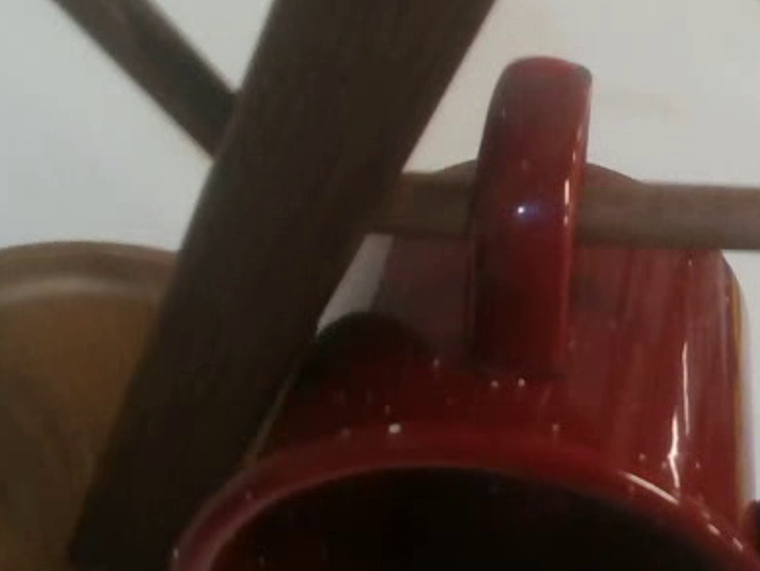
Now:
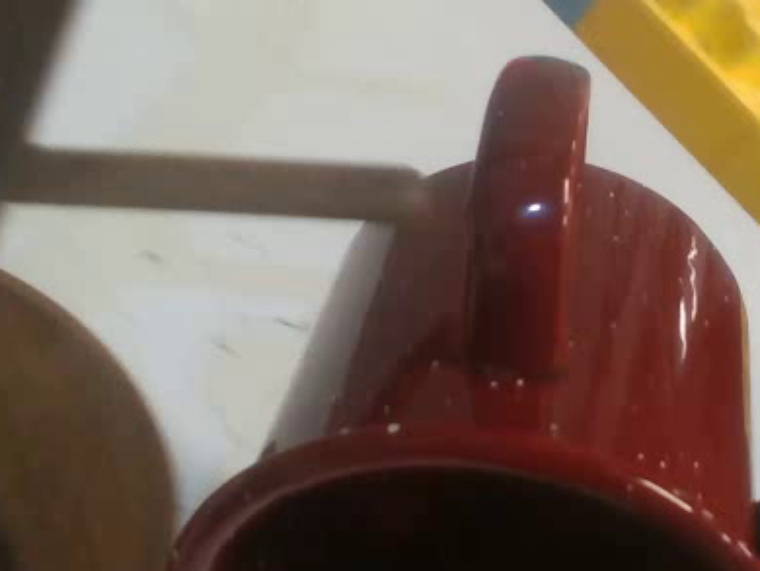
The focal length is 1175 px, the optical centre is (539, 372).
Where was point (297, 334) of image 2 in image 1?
hidden
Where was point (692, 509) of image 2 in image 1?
moved
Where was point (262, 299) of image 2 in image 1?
hidden
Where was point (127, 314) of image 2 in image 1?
hidden
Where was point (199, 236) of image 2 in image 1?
hidden
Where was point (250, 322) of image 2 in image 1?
hidden
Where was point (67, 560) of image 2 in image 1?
out of view
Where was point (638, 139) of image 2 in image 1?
out of view
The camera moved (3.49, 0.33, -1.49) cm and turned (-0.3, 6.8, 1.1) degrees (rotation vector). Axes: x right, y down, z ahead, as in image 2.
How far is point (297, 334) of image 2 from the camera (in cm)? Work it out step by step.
Same point in image 1: hidden, so can't triangulate
Depth by eye: about 38.7 cm
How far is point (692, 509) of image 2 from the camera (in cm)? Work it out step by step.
Same point in image 1: it moved, so can't triangulate
Depth by eye: about 14.5 cm
